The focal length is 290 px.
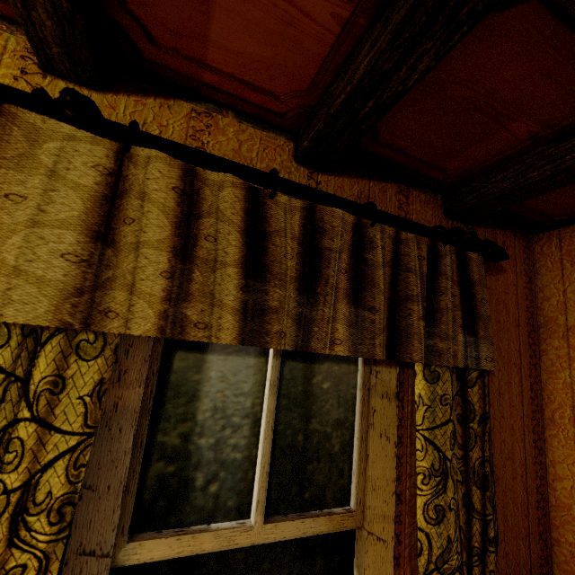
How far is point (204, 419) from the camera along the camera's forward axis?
97cm

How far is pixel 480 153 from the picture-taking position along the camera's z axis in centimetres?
119

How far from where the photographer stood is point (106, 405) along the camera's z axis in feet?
2.63

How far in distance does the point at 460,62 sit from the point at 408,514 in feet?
5.27

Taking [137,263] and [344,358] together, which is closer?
[137,263]

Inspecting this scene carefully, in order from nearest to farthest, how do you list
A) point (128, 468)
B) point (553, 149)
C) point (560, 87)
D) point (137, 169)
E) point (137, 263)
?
point (137, 263)
point (137, 169)
point (128, 468)
point (560, 87)
point (553, 149)

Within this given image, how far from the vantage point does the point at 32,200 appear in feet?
2.06

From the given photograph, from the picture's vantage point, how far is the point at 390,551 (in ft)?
3.53

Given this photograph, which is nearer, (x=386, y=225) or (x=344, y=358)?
(x=386, y=225)

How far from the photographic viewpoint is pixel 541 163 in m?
1.11

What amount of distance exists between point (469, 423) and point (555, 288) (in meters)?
1.07

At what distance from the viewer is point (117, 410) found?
2.68ft

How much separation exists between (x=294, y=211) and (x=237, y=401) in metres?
0.68

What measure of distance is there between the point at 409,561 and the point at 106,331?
1407 mm

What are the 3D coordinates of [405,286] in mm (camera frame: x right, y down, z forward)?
(429, -5, 1043)

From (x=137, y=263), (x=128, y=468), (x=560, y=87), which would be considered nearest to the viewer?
(x=137, y=263)

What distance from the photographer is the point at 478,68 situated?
85 centimetres

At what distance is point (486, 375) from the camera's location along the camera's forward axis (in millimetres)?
1167

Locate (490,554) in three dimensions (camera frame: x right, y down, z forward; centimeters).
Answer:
(76, 100, 107)

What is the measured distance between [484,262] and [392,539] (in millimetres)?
1369

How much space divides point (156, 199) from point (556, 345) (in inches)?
81.8

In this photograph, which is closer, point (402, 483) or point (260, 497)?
point (260, 497)

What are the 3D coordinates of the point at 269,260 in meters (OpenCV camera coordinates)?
(-0.05, -0.08, 0.83)
